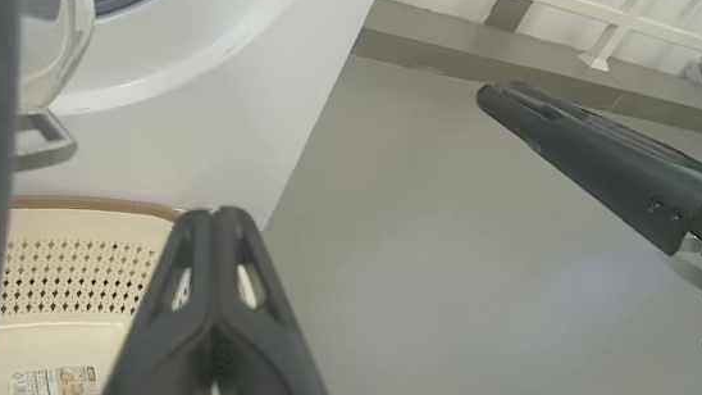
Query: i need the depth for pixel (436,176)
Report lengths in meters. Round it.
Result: Around 1.10 meters.
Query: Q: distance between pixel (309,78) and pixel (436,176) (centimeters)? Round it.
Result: Around 59 centimeters.
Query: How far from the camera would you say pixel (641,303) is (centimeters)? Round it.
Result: Around 105 centimeters.
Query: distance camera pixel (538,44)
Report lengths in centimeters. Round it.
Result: Around 163 centimeters.
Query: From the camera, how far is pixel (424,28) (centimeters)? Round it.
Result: Around 145 centimeters.
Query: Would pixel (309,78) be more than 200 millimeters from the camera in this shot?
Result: Yes.
